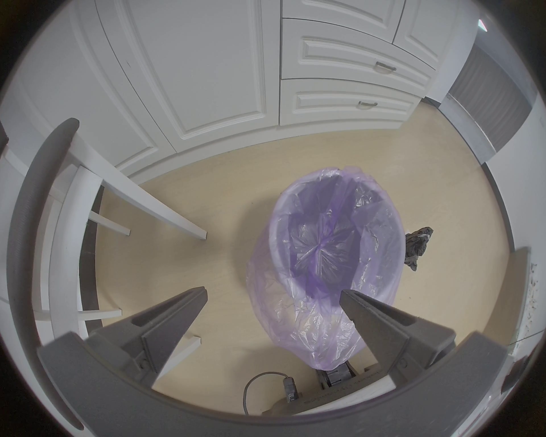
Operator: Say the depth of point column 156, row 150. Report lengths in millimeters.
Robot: 415
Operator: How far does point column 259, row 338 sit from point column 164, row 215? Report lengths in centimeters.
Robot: 40.4
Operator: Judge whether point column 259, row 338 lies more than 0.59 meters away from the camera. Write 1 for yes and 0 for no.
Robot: 0
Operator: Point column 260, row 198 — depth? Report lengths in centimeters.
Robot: 49.6
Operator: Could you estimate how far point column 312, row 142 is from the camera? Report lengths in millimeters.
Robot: 584
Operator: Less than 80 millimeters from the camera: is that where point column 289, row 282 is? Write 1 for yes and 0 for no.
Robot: 0
